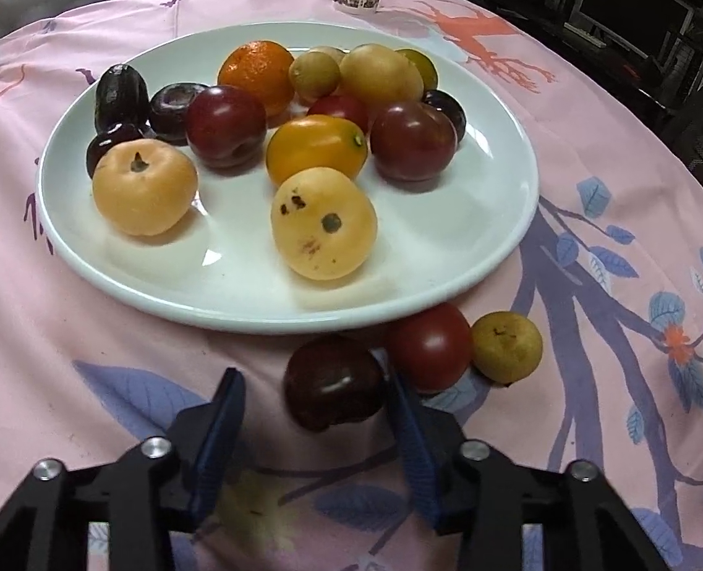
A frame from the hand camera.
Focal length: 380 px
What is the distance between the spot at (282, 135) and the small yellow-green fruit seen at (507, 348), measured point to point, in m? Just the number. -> 0.116
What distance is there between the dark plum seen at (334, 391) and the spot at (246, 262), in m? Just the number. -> 0.066
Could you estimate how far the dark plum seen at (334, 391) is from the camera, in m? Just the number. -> 0.108
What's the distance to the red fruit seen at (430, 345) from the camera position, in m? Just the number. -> 0.117
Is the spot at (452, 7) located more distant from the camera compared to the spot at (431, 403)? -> yes
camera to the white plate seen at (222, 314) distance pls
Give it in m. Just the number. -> 0.101
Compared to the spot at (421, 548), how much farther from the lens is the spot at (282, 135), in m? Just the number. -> 0.042
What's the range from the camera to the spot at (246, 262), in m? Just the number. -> 0.145
